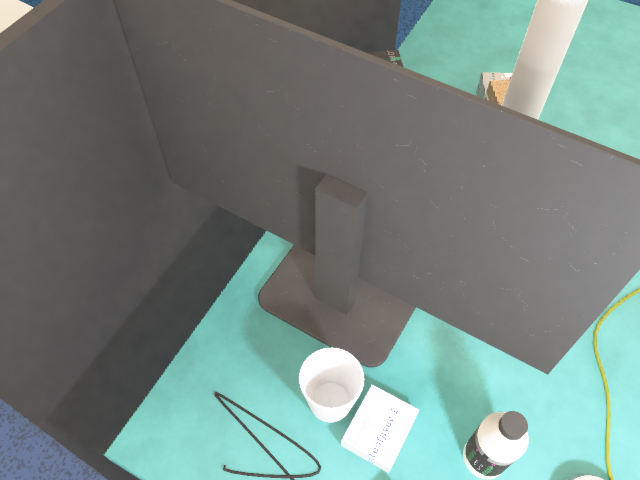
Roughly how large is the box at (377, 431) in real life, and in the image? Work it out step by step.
Real span ≈ 9.0 cm
Edge pixels: (364, 458), (396, 397)
Apparent span = √((396 − 364)² + (458 − 397)²) = 69 px
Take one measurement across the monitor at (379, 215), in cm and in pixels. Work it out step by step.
Real span ≈ 61.5 cm
Edge pixels: (156, 128), (608, 304)
Apparent span = √((608 − 156)² + (304 − 128)²) = 485 px
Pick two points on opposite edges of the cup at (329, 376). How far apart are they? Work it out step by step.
Real span ≈ 8.8 cm
Edge pixels: (316, 351), (348, 411)
Apparent span = √((348 − 316)² + (411 − 351)²) = 68 px
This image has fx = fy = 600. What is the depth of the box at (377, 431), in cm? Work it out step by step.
Depth = focal length × real span / apparent span = 600 × 9.0 / 69 = 78.3 cm
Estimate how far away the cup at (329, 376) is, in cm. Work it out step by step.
Depth = focal length × real span / apparent span = 600 × 8.8 / 68 = 77.6 cm
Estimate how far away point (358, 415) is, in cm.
80.0
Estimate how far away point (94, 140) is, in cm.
75.9
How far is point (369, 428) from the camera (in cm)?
79.0
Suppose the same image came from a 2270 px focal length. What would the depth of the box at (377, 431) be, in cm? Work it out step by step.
Depth = focal length × real span / apparent span = 2270 × 9.0 / 69 = 296.1 cm
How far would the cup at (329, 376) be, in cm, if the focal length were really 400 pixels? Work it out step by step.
Depth = focal length × real span / apparent span = 400 × 8.8 / 68 = 51.8 cm
